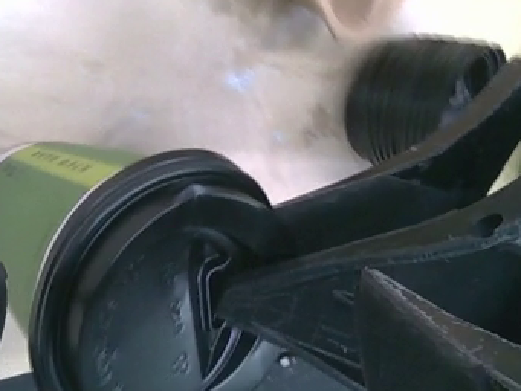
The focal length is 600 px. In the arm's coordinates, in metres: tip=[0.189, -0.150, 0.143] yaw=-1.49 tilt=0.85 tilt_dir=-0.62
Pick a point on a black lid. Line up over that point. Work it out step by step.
Black lid: at (133, 353)
Spot straight below the gripper: (151, 267)
Offset right in the picture ≈ -0.005 m
Offset up in the picture ≈ -0.025 m
Picture right, in the arm's axes = (cos(yaw), sin(yaw)) = (cos(-1.49), sin(-1.49)) = (0.081, -0.997)
Picture up, in the arm's axes = (-sin(yaw), cos(yaw)) = (0.997, 0.081)
Move = offset right × picture right + offset up × picture up = -0.005 × (0.081, -0.997) + (-0.025) × (0.997, 0.081) = (-0.025, 0.003) m
Goal = tip + move = (0.189, -0.150) + (-0.025, 0.003) = (0.164, -0.147) m
Length of the move = √((-0.025)² + 0.003²) = 0.025 m
Lined up already (within 0.02 m)? 0.025 ≥ 0.02, so no
